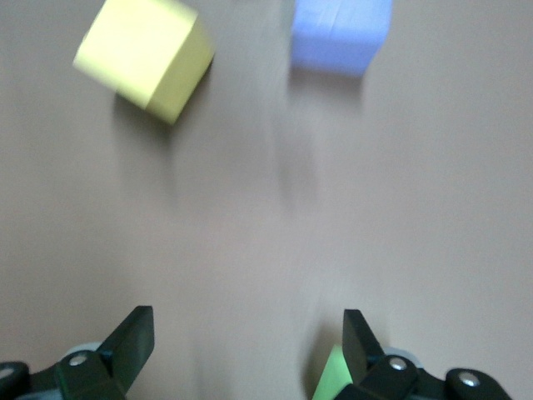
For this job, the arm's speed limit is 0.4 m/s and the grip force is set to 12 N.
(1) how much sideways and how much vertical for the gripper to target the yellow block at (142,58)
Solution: 74 millimetres to the left, 154 millimetres up
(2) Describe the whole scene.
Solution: A gripper with two dark fingers is held over a plain grey surface. A yellow block and a blue block lie near the top of the view, and a green piece is partly hidden behind the right finger. The space between the fingers looks empty.
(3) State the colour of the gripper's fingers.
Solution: Black
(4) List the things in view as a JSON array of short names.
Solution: ["yellow block", "blue block", "green block", "left gripper finger", "right gripper finger", "grey surface"]
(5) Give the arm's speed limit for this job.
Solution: 0.4 m/s
